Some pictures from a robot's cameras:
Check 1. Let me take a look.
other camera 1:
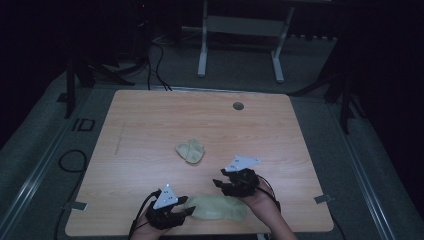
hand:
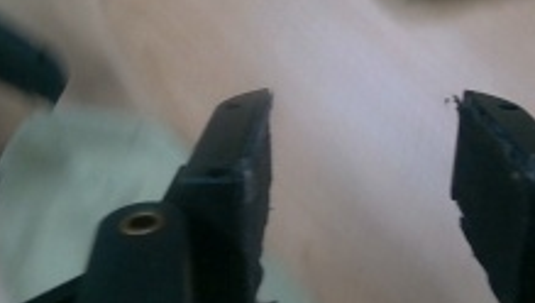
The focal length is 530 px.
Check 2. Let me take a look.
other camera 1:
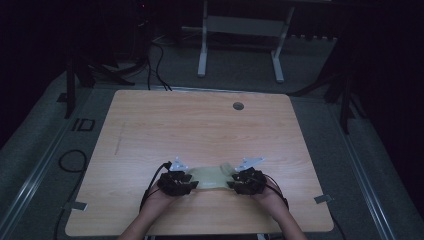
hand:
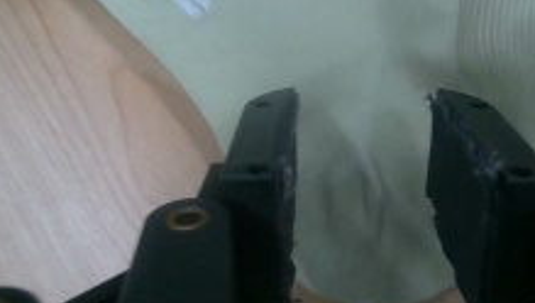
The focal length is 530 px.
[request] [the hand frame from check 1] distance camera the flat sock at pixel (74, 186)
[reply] 20.4 cm, roughly.
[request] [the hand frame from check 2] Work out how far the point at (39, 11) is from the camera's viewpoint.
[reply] It's 14.3 cm away.
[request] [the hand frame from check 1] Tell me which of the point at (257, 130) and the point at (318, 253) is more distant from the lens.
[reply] It's the point at (318, 253).
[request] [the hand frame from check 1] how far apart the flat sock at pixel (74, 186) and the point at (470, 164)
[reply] roughly 15.5 cm
